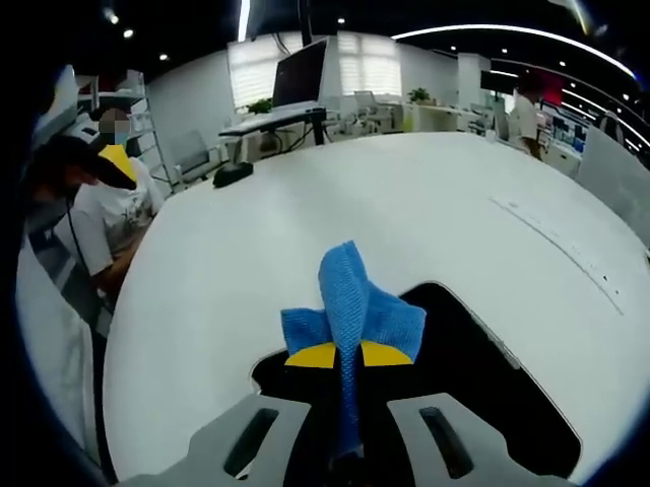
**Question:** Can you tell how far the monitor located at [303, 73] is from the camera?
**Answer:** Around 51.3 cm.

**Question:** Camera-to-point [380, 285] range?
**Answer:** About 17.2 cm.

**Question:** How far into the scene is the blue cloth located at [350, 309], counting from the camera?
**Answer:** Maybe 11.5 cm.

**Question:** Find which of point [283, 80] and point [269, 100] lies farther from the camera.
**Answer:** Point [269, 100] is further.

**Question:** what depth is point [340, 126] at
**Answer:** Roughly 368.4 cm.

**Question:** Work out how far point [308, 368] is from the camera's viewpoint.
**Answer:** Maybe 7.7 cm.

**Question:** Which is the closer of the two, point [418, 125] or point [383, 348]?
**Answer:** That's point [383, 348].

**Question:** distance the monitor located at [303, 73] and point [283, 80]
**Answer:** Best guess: 15.1 cm.

